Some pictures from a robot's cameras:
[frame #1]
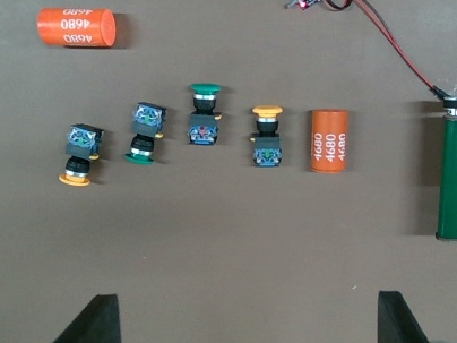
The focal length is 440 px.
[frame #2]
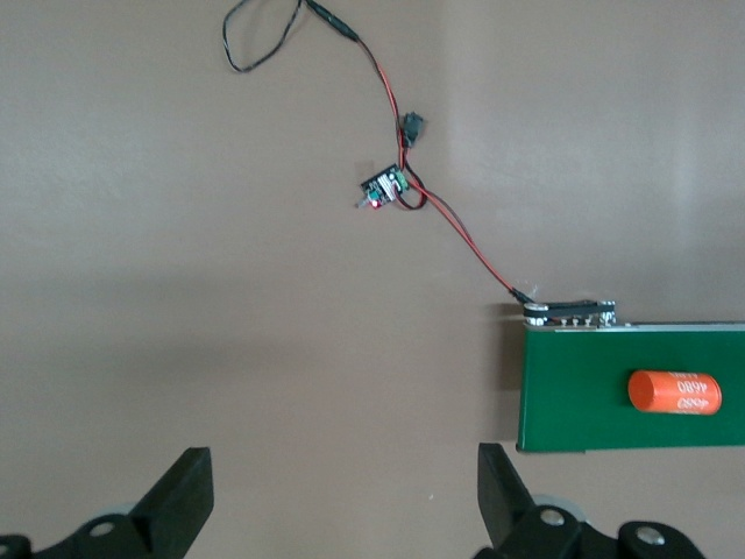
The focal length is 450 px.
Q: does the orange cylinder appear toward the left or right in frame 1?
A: Left
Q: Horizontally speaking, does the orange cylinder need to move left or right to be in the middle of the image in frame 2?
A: Left
